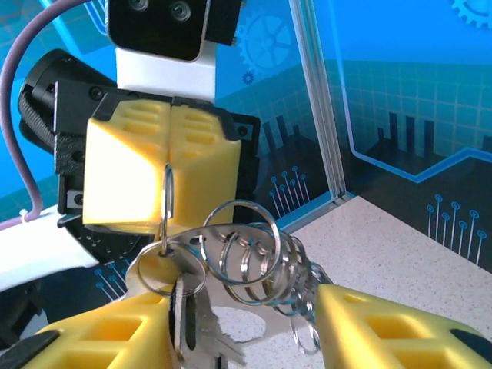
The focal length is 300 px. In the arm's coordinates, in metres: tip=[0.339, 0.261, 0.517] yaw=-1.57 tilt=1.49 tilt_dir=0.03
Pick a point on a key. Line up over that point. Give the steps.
Key: pixel (202, 347)
Where the gripper would land: (251, 299)
Offset right in the image ≈ -0.016 m
Offset up in the image ≈ -0.010 m
Image right, in the arm's axes = (cos(yaw), sin(yaw)) = (cos(-1.57), sin(-1.57)) = (0.001, -1.000)
Image up, in the arm's axes = (-sin(yaw), cos(yaw)) = (1.000, 0.001)
Move = offset right × image right + offset up × image up = -0.016 × (0.001, -1.000) + (-0.010) × (1.000, 0.001) = (-0.010, 0.016) m
Goal = tip + move = (0.339, 0.261) + (-0.010, 0.016) = (0.329, 0.277) m
Length of the move = √((-0.010)² + 0.016²) = 0.019 m
Lined up already (within 0.02 m)? 0.019 < 0.02, so yes
